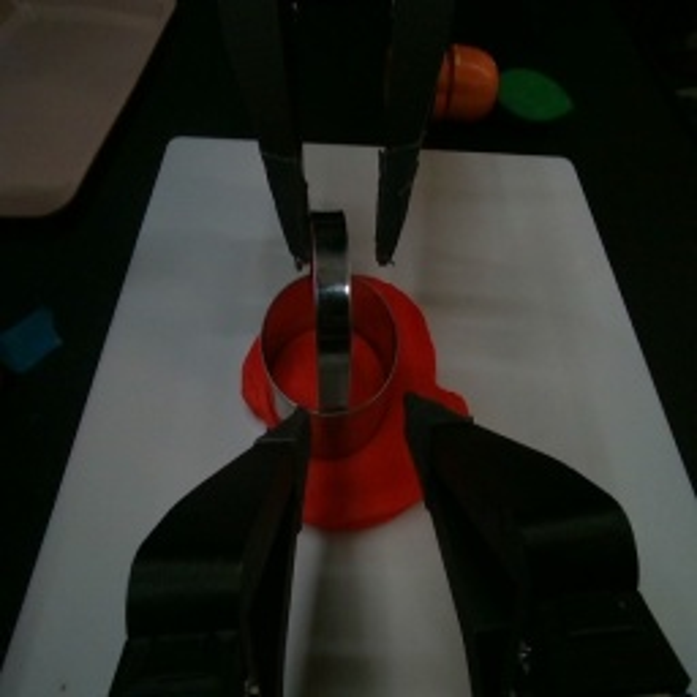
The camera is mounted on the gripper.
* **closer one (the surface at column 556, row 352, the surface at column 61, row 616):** surface at column 61, row 616
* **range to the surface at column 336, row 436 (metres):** 0.161
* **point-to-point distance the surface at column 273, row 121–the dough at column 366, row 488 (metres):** 0.108
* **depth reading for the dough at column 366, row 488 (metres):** 0.169
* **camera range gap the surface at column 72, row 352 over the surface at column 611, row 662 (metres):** 0.139
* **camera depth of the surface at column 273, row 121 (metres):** 0.147
